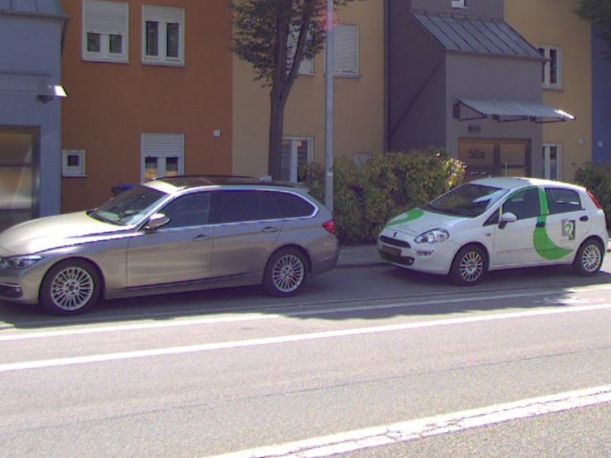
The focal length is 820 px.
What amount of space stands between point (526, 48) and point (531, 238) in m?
8.13

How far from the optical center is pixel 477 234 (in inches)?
480

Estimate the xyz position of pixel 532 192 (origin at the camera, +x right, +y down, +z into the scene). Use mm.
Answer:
(3596, -555, 12796)

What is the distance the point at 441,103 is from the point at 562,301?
9559 millimetres

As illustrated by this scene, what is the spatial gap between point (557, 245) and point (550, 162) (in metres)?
11.0

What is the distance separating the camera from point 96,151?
17.6 meters

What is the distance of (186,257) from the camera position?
10.2 metres

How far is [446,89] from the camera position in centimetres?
1838

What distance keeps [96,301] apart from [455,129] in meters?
10.8

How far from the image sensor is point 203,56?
60.6 feet

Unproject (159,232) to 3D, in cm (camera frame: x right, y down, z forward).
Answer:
(-173, 3, 1001)

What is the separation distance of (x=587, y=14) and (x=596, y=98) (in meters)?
3.77

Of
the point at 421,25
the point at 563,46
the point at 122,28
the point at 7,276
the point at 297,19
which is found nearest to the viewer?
the point at 7,276

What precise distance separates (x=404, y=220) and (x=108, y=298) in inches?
177

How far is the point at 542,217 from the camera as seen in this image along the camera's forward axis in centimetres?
1277

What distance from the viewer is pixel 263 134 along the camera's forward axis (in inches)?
649

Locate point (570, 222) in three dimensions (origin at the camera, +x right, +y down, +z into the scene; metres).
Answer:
(4.30, -0.11, 13.09)

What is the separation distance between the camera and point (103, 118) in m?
17.6

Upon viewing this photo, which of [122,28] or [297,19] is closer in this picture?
[297,19]

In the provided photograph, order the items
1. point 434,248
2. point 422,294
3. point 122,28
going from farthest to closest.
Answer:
1. point 122,28
2. point 434,248
3. point 422,294

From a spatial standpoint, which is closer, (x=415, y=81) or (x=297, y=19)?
(x=297, y=19)

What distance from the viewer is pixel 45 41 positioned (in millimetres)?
14559

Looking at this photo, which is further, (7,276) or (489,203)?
(489,203)
